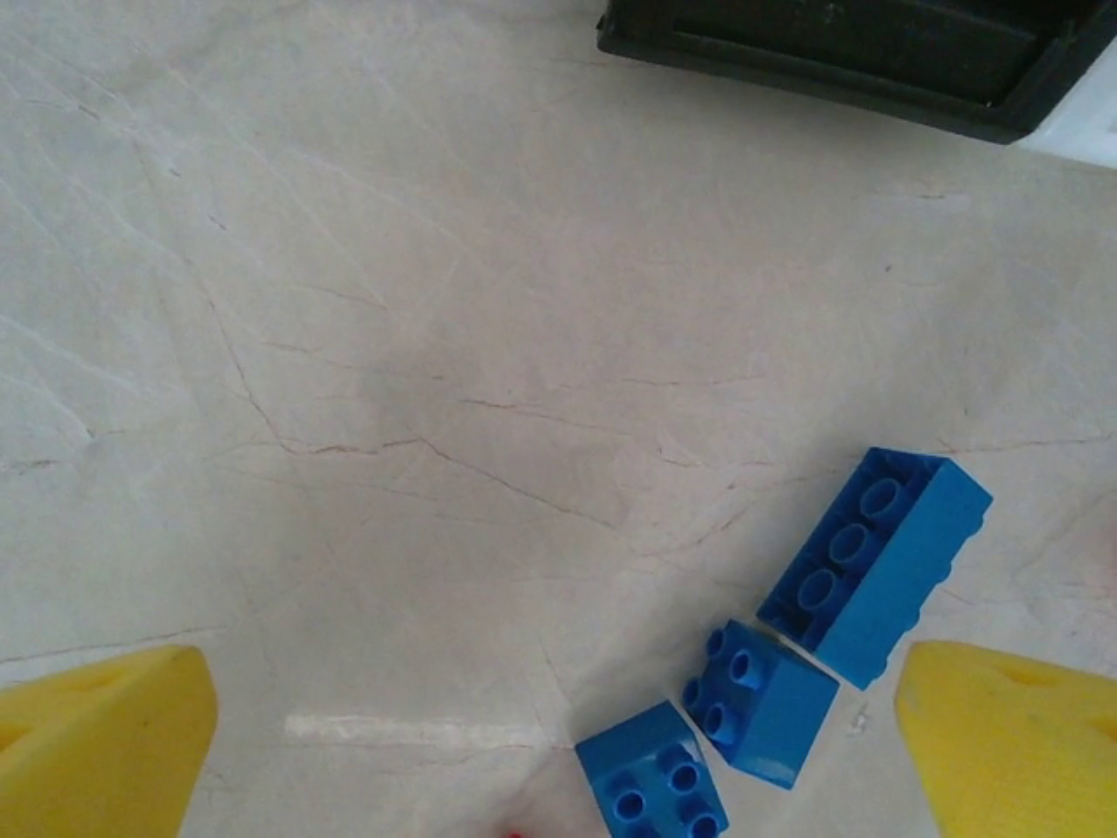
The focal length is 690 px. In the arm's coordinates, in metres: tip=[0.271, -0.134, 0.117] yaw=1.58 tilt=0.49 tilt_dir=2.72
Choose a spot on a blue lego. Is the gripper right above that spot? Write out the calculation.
Blue lego: pixel (885, 542)
Spot straight below the gripper: (473, 544)
Error right in the picture ≈ 0.106 m
Error up in the picture ≈ 0.001 m
Picture right, in the arm's axes = (cos(yaw), sin(yaw)) = (cos(1.58), sin(1.58)) = (-0.009, 1.000)
Picture up, in the arm's axes = (-sin(yaw), cos(yaw)) = (-1.000, -0.009)
Move = error right × picture right + error up × picture up = 0.106 × (-0.009, 1.000) + 0.001 × (-1.000, -0.009) = (-0.002, 0.106) m
Goal = tip + move = (0.271, -0.134) + (-0.002, 0.106) = (0.269, -0.028) m
Distance to move = √((-0.002)² + 0.106²) = 0.106 m
Lined up (within 0.02 m)? 0.106 ≥ 0.02, so no
